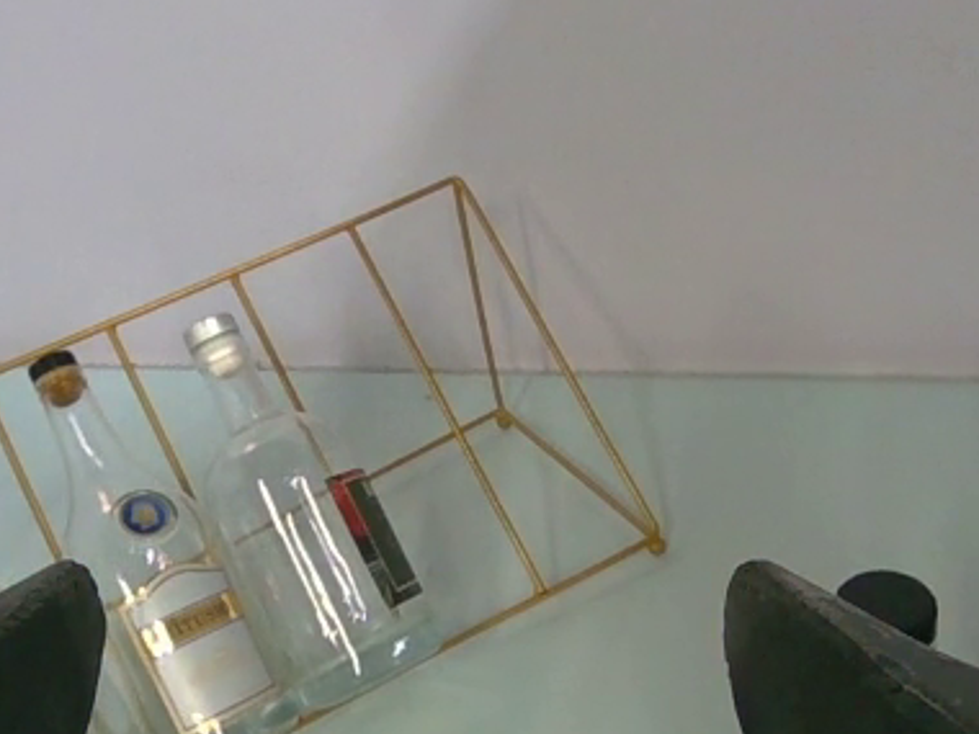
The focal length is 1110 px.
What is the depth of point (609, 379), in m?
0.899
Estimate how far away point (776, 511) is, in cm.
73.6
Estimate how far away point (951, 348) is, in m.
0.816
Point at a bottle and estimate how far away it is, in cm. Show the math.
Pixel: (315, 549)
Opposite edges: (196, 322), (377, 683)
Size in the image = √((377 - 196)² + (683 - 322)²) = 404 px
Real size ≈ 23.5 cm
Depth = focal length × real size / size in the image = 1110 × 23.5 / 404 = 64.6 cm
